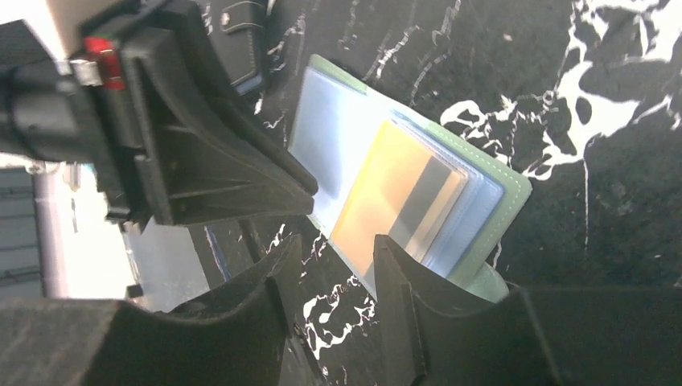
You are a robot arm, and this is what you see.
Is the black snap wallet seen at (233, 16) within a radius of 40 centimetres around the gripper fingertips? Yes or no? Yes.
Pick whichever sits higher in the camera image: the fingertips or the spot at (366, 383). The fingertips.
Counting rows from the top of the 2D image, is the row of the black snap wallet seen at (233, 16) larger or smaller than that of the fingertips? Smaller.
